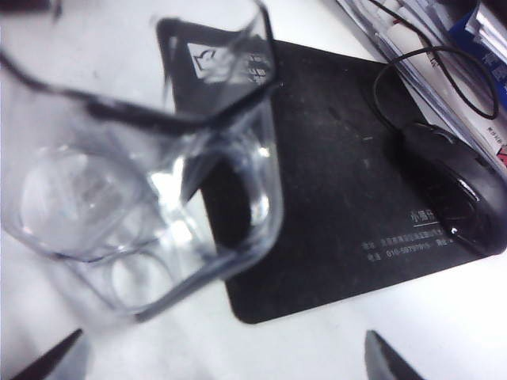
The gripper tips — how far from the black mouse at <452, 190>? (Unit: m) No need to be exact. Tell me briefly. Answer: My estimate: 0.23 m.
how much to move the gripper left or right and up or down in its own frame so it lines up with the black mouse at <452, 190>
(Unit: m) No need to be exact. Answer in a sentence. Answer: Go 0.15 m to the right and 0.05 m down.
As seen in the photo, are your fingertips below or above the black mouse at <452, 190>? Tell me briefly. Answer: In the photo, the fingertips are below the black mouse at <452, 190>.
